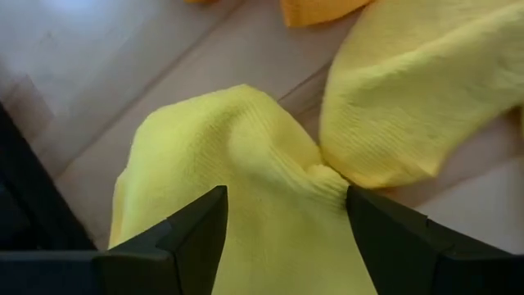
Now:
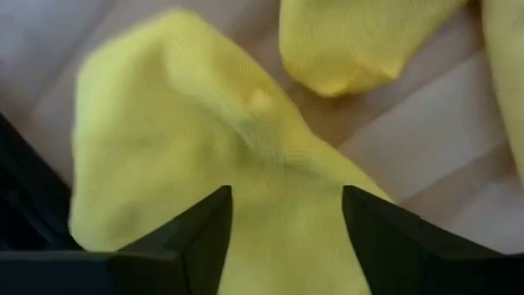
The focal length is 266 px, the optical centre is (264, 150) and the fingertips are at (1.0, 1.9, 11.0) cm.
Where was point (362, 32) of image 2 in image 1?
[403, 132]
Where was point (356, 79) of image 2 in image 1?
[396, 175]
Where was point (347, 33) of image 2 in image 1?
[389, 132]
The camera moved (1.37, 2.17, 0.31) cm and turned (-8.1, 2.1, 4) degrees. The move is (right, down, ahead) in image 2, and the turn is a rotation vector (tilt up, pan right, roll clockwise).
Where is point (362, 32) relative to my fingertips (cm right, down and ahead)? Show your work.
Match in image 1: (403, 132)
Lens distortion: small
Without the rotation = (403, 132) rotated by (8.1, -2.1, -4) degrees = (391, 85)
Parallax in y = 85 - 32 = 53 px
Pixels from centre = 85 - 150 = -65 px
Depth = (focal length · move down - pixels from centre · move ahead) / parallax = (266 · 2.17 - (-65) · 0.31) / 53 = (577.22 - (-20.15)) / 53 = 597.37 / 53 = 11.3 cm
Right of the camera = (x - centre x) · depth / focal length = (362 - 264) · 11.3 / 266 = 4.2 cm
Down from the camera = (y - centre y) · depth / focal length = (32 - 150) · 11.3 / 266 = -5.0 cm
From the fingertips = (right, down, depth) - fingertips = (4.2, -5.0, 11.3) - (1.0, 1.9, 11.0) = (3.2, -6.9, 0.3) cm
Would closing now pinch that exact spot? no
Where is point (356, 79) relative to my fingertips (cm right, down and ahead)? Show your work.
Match in image 1: (396, 175)
Lens distortion: small
Without the rotation = (396, 175) rotated by (8.1, -2.1, -4) degrees = (384, 128)
Parallax in y = 128 - 79 = 49 px
Pixels from centre = 128 - 150 = -22 px
Depth = (focal length · move down - pixels from centre · move ahead) / parallax = (266 · 2.17 - (-22) · 0.31) / 49 = (577.22 - (-6.82)) / 49 = 584.04 / 49 = 11.9 cm
Right of the camera = (x - centre x) · depth / focal length = (356 - 264) · 11.9 / 266 = 4.1 cm
Down from the camera = (y - centre y) · depth / focal length = (79 - 150) · 11.9 / 266 = -3.2 cm
From the fingertips = (right, down, depth) - fingertips = (4.1, -3.2, 11.9) - (1.0, 1.9, 11.0) = (3.1, -5.1, 0.9) cm
Would closing now pinch that exact spot? no
